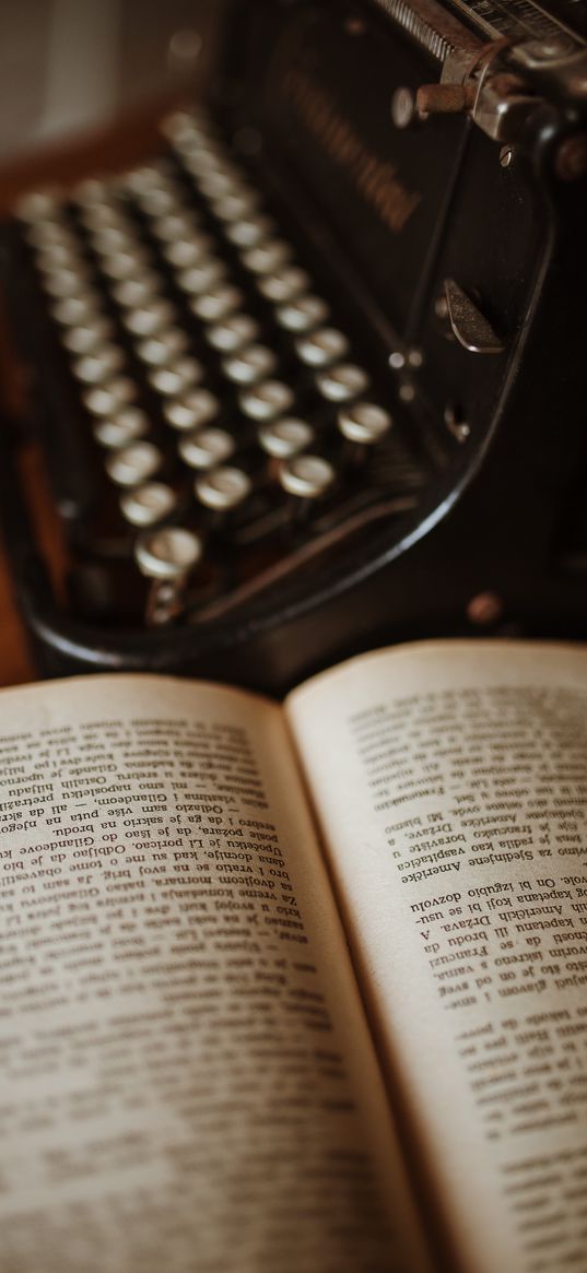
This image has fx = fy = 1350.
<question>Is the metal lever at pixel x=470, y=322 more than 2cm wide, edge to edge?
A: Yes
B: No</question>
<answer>B</answer>
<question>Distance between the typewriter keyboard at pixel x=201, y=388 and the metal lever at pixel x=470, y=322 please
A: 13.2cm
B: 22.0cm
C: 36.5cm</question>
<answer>A</answer>
